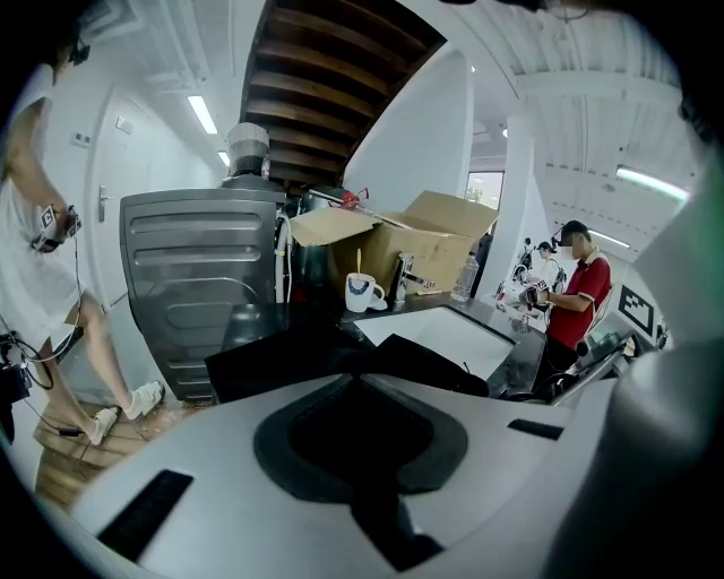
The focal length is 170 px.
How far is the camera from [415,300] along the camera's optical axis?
64.7 centimetres

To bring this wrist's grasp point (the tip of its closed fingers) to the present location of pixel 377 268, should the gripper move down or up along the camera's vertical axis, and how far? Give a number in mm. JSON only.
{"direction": "up", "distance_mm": 124}

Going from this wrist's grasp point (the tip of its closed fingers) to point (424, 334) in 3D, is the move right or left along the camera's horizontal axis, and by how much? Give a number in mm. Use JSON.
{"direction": "right", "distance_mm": 163}

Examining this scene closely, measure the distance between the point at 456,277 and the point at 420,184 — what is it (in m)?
0.833

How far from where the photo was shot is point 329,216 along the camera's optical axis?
2.055ft

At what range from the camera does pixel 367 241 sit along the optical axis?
578mm

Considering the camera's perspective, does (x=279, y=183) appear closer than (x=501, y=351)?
No

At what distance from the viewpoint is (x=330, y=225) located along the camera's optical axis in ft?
1.730

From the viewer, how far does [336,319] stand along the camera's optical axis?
0.426m

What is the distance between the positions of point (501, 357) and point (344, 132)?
87.18 inches

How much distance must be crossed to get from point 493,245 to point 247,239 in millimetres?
1946

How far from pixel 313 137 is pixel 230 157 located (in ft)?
3.112

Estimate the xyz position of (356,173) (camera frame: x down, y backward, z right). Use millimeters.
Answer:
(-1448, -1899, -45)

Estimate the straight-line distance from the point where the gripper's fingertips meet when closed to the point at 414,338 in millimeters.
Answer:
326

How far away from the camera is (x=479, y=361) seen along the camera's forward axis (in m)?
0.332

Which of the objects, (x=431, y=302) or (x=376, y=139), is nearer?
(x=431, y=302)

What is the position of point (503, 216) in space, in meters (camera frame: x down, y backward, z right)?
(-0.704, -1.294, 1.386)

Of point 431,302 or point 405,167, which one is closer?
point 431,302

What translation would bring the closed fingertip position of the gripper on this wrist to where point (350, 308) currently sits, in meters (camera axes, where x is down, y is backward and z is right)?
(-0.001, -0.354, -0.037)

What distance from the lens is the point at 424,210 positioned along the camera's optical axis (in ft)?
3.323

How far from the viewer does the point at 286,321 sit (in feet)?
1.216

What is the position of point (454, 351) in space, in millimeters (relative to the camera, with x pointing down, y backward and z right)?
(149, -366, 224)

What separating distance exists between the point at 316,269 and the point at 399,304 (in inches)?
42.14

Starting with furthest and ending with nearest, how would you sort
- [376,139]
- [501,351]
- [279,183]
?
[279,183]
[376,139]
[501,351]

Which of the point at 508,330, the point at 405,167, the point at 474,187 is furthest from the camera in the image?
the point at 474,187

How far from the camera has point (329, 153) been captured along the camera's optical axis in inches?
66.42

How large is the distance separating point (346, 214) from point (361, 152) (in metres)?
1.838
